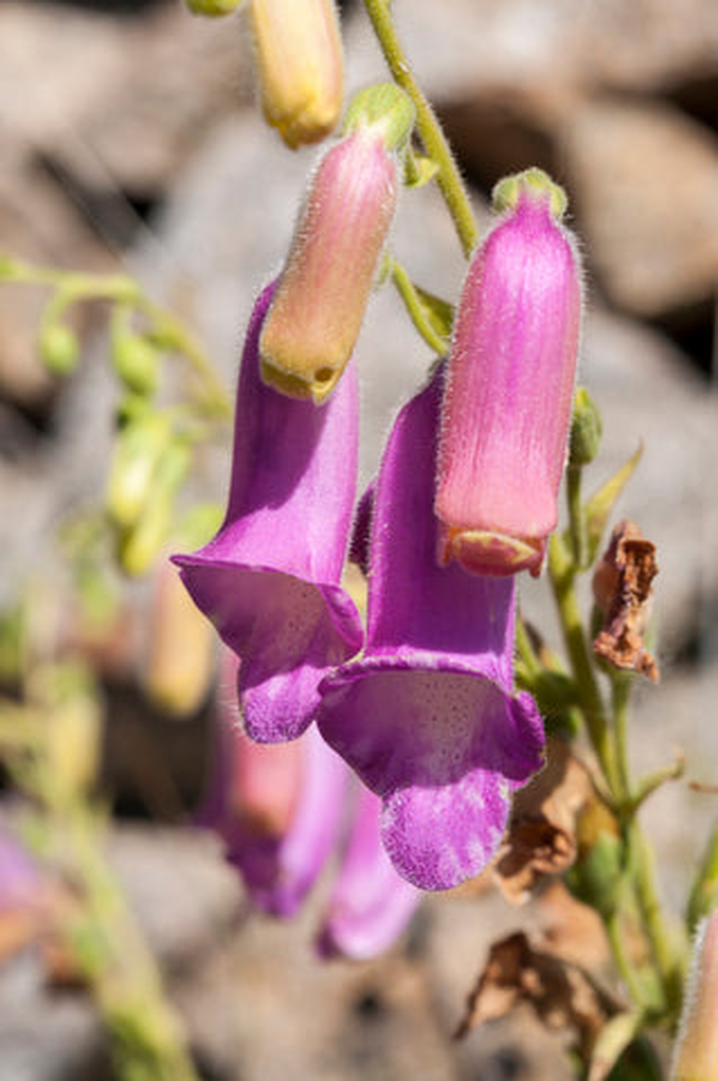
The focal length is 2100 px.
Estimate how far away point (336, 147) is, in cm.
20.7
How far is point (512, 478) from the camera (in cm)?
19.6
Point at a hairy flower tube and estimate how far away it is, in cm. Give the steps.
Location: (431, 679)
Opposite edges: (408, 404), (449, 886)
Span in the image = sqrt((449 - 408)^2 + (886 - 404)^2) = 484 px
Physical span: about 4.8 cm
Depth = focal length * physical span / span in the image = 2100 * 4.8 / 484 = 20.8 cm
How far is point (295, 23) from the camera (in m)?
0.21
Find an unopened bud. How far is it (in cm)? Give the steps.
Location: (329, 269)
Opposite edges: (291, 395), (372, 129)
Span in the image = sqrt((372 - 291)^2 + (395 - 129)^2) = 278 px
Physical span: about 2.6 cm
Depth = focal length * physical span / span in the image = 2100 * 2.6 / 278 = 19.6 cm
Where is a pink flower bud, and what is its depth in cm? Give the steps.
Location: (512, 386)
Opposite edges: (489, 570), (534, 170)
Span in the image = sqrt((534 - 489)^2 + (570 - 170)^2) = 403 px
Physical span: about 3.9 cm
Depth = focal length * physical span / span in the image = 2100 * 3.9 / 403 = 20.3 cm
